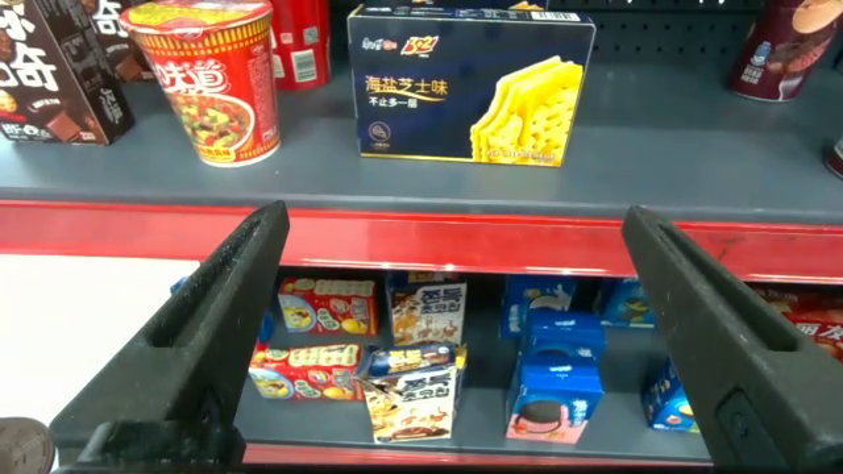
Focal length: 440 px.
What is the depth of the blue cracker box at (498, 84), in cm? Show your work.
Actual size ≈ 15.6 cm
Edges: (353, 77), (579, 89)
Size in pixels = √((579 − 353)² + (89 − 77)²) = 226 px
Depth = focal length × actual size / size in pixels = 440 × 15.6 / 226 = 30.4 cm
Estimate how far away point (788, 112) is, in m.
0.431
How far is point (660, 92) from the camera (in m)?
0.457
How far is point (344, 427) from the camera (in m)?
0.592
